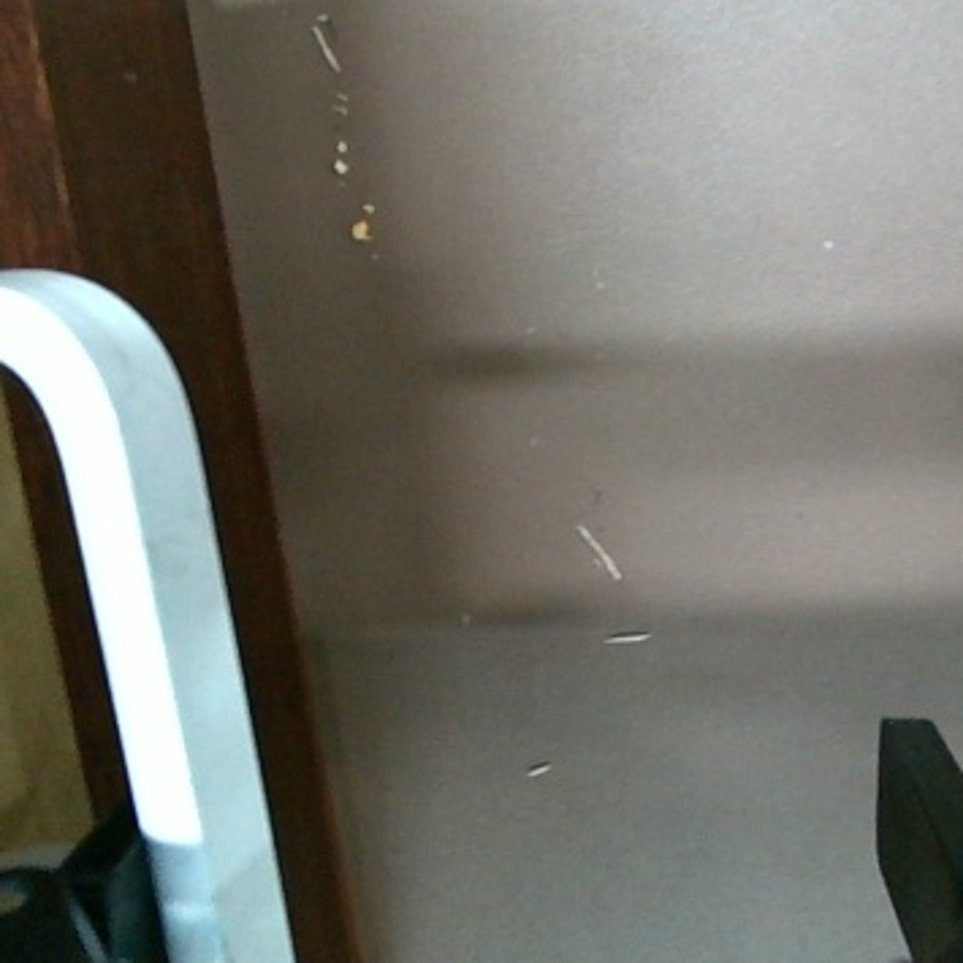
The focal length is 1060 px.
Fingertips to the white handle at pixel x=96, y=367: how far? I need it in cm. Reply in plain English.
Something like 9.4 centimetres.
